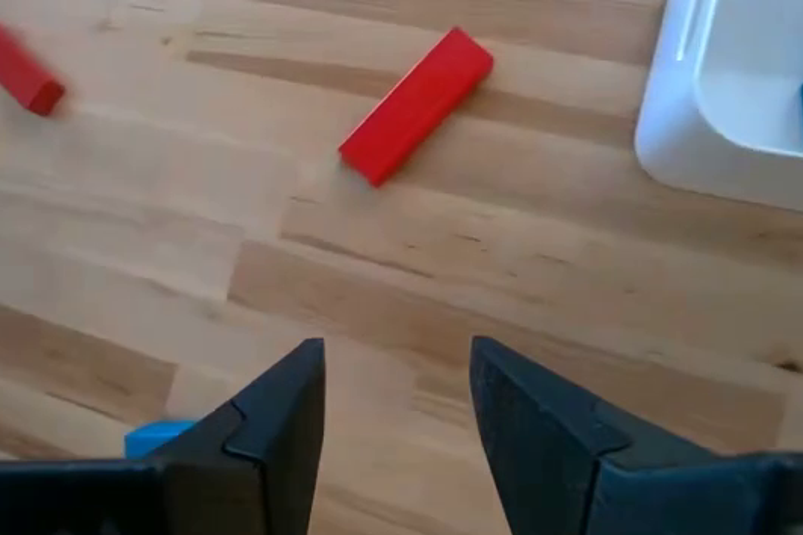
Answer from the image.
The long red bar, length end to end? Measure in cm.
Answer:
9.1cm
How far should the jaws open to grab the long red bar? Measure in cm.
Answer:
3.1cm
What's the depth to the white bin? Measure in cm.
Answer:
24.4cm
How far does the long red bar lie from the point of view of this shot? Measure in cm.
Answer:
26.0cm
